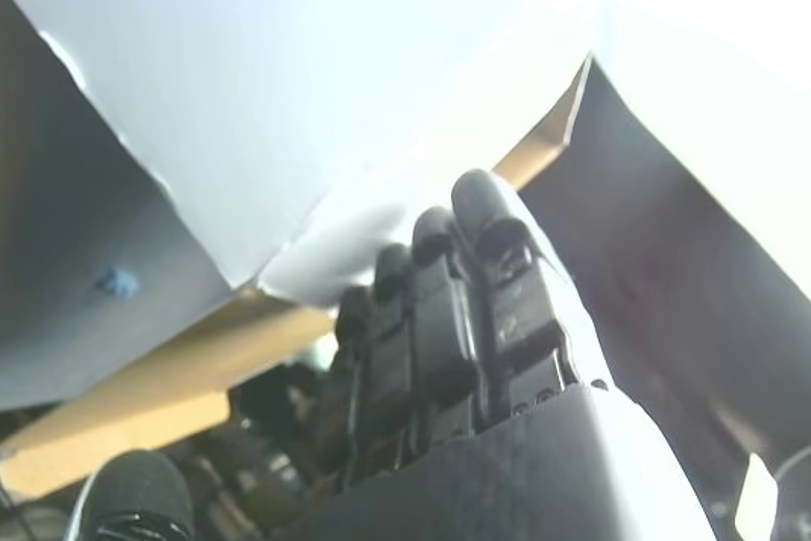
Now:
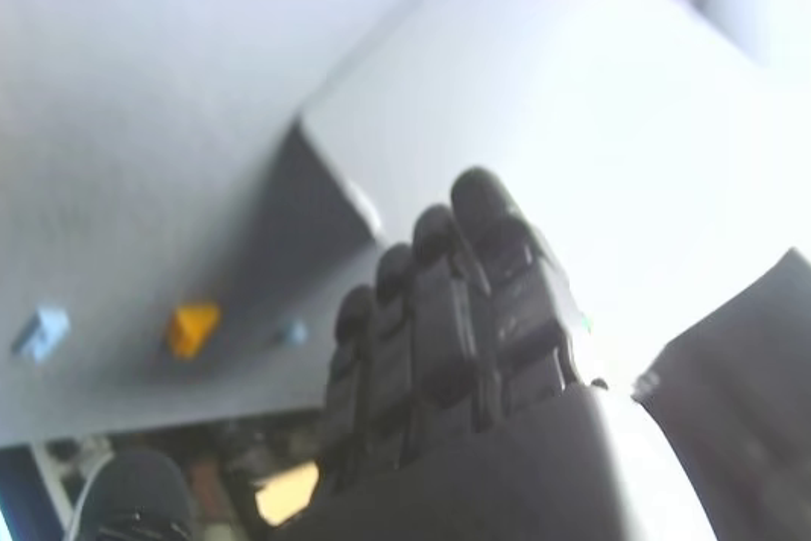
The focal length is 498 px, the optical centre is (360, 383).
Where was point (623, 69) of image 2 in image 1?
out of view
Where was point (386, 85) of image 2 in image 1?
out of view
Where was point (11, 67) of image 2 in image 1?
out of view
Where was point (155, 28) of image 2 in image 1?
out of view
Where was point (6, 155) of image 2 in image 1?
out of view
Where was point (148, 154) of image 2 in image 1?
out of view
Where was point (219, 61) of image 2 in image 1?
out of view
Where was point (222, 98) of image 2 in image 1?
out of view
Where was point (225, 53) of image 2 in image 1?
out of view
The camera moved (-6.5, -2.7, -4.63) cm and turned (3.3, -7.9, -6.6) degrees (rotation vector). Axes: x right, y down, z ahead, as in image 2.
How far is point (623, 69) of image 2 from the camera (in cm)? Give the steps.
Match in image 1: out of view, so can't triangulate
Depth by eye ≈ 18.4 cm
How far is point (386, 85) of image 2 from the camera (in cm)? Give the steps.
Match in image 1: out of view, so can't triangulate
Depth by eye ≈ 22.6 cm
